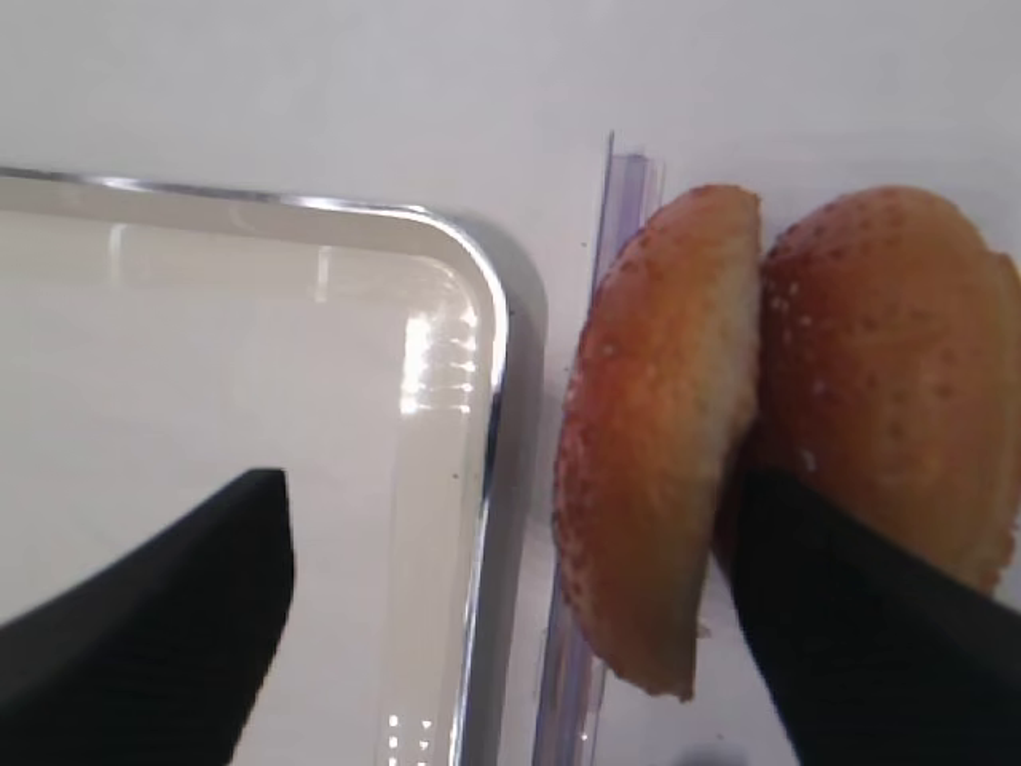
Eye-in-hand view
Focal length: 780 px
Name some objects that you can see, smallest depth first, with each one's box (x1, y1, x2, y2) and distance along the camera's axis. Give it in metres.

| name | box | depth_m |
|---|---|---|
| white tray | [533, 132, 1021, 766] | 0.218 |
| white tray | [0, 169, 507, 766] | 0.225 |

